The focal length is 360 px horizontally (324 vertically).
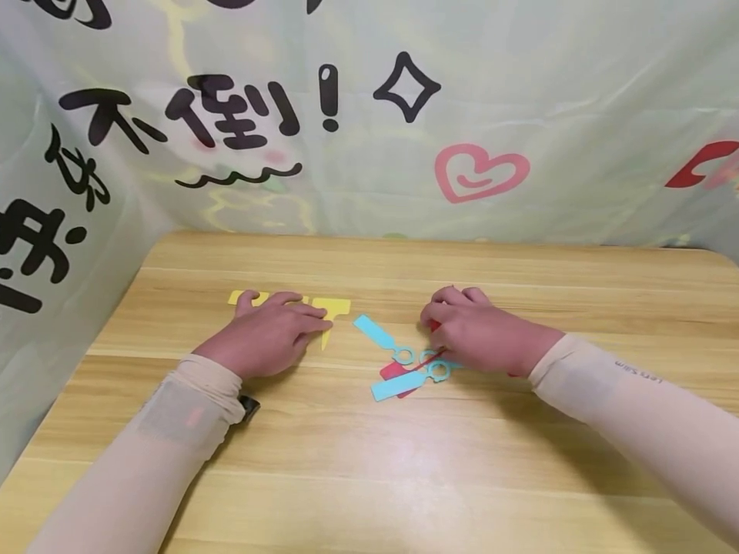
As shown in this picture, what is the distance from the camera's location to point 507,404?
44.9 cm

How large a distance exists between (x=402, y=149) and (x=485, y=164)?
0.359 ft

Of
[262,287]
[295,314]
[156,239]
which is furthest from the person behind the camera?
[156,239]

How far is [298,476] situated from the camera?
40.5 cm

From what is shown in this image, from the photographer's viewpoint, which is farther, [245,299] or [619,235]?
[619,235]

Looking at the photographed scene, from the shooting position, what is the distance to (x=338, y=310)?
547 mm

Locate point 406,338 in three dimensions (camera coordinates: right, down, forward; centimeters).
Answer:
(5.3, 9.8, 51.4)

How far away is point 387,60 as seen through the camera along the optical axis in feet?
1.201

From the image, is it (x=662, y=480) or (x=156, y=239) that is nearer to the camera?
(x=662, y=480)

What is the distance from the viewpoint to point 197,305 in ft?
1.829

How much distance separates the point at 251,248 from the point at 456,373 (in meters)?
0.407

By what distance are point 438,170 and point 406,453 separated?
39.7cm

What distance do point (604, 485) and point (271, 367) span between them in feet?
1.304

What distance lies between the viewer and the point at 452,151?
0.454 m

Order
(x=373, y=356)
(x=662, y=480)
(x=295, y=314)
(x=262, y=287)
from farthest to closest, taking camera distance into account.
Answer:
(x=262, y=287) > (x=373, y=356) > (x=295, y=314) > (x=662, y=480)

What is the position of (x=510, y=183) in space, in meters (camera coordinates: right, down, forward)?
(0.195, -0.142, 0.493)

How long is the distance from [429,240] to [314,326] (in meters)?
0.285

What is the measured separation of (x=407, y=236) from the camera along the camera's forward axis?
2.108 feet

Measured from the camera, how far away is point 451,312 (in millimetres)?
433

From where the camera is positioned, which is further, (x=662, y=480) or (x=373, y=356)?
(x=373, y=356)

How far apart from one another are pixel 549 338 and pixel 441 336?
118 millimetres

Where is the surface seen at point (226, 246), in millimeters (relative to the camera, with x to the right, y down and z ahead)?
(-247, -58, 632)

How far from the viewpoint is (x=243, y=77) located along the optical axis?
38.7 centimetres
